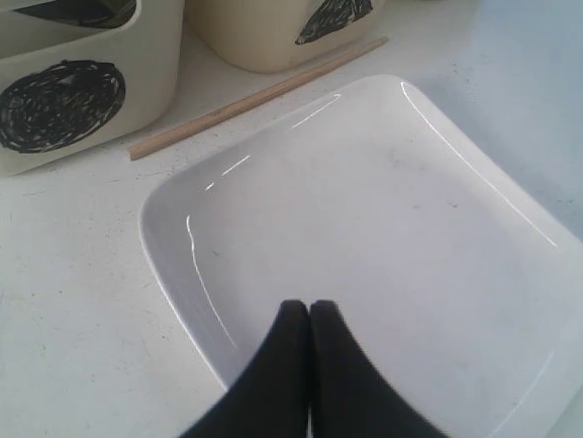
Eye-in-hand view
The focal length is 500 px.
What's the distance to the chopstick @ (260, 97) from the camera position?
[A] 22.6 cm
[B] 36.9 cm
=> B
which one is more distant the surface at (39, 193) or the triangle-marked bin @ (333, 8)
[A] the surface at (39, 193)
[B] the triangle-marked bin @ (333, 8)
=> B
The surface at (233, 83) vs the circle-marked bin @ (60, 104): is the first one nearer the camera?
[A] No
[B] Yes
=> A
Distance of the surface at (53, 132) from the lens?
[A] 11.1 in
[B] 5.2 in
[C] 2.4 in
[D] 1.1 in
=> A
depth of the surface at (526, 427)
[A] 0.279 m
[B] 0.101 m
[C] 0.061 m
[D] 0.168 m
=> A
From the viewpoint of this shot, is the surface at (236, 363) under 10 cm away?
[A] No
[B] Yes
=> A
